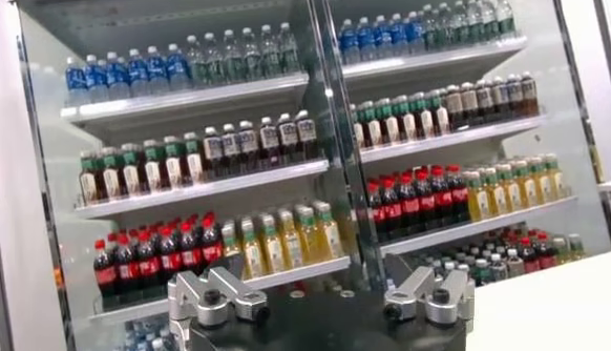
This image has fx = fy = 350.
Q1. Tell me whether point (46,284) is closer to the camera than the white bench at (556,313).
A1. No

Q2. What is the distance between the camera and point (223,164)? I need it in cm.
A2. 126.5 cm

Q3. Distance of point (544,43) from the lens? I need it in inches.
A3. 56.9 in

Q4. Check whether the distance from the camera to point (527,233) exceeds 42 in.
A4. Yes

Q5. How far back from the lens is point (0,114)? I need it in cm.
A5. 166.7 cm

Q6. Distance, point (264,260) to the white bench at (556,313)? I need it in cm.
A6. 92.5 cm

